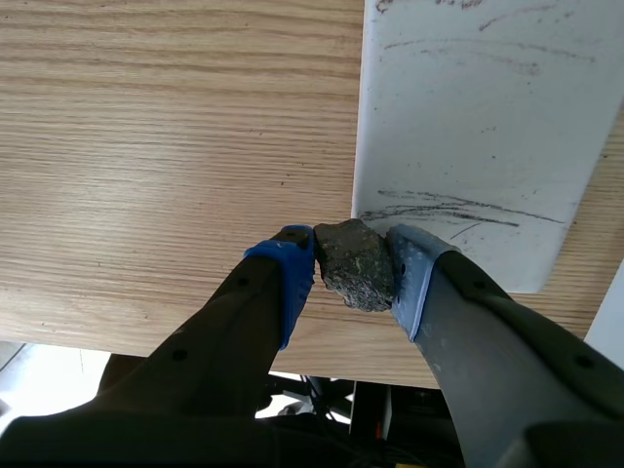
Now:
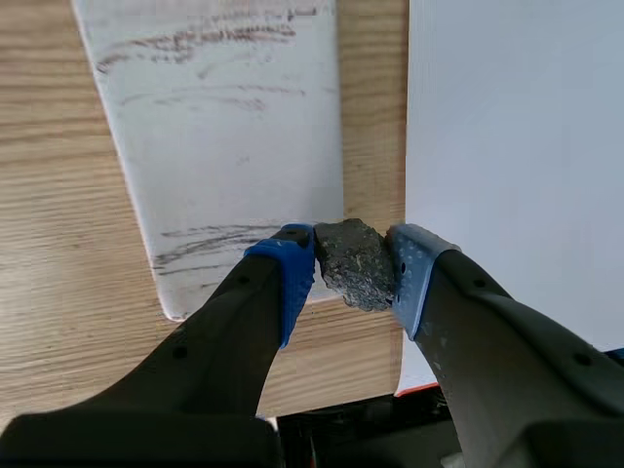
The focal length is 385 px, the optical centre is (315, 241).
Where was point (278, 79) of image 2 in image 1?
[569, 41]
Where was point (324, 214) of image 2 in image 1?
[553, 204]
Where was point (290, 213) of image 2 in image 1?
[516, 193]
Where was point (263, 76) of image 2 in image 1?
[554, 35]
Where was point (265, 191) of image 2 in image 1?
[499, 167]
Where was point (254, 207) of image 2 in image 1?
[481, 182]
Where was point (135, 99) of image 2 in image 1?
[401, 45]
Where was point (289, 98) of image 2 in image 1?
[572, 66]
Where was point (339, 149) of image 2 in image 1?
[605, 135]
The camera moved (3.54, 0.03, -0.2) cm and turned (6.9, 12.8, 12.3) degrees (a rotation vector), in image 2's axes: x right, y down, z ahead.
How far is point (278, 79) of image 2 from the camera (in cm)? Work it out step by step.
In image 1: (569, 41)
Lens distortion: small
Corrected for the turn = (569, 41) rotated by (-6.9, -12.8, -12.3) degrees = (415, 79)
Parallax in x = 415 - 278 = 137 px
Pixels from centre = 415 - 315 = 100 px
Depth = (focal length · move right - pixels from centre · move ahead) / parallax = (385 · 3.54 - 100 · (-0.2)) / 137 = (1362.9 - (-20)) / 137 = 1382.9 / 137 = 10.1 cm
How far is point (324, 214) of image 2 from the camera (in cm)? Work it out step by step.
In image 1: (553, 204)
Lens distortion: small
Corrected for the turn = (553, 204) rotated by (-6.9, -12.8, -12.3) degrees = (439, 216)
Parallax in x = 439 - 324 = 115 px
Pixels from centre = 439 - 315 = 124 px
Depth = (focal length · move right - pixels from centre · move ahead) / parallax = (385 · 3.54 - 124 · (-0.2)) / 115 = (1362.9 - (-24.8)) / 115 = 1387.7 / 115 = 12.1 cm
